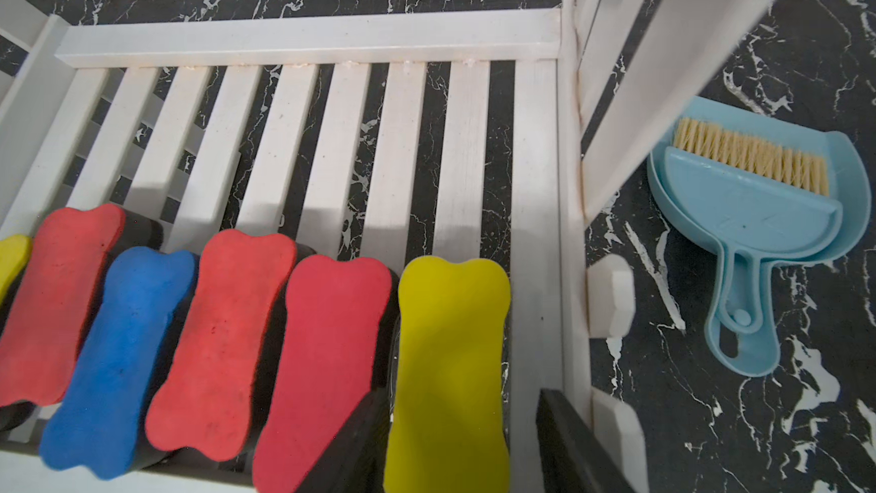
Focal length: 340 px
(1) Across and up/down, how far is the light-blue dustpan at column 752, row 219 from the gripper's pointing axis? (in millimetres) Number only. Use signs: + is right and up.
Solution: (+204, -23)
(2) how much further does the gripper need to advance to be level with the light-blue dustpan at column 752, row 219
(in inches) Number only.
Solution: 6
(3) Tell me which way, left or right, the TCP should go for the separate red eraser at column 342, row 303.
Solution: left
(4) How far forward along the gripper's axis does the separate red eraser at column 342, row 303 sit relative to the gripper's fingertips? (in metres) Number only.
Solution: 0.03
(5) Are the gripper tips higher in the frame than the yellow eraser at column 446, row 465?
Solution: yes
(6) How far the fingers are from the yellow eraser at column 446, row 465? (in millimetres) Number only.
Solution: 21
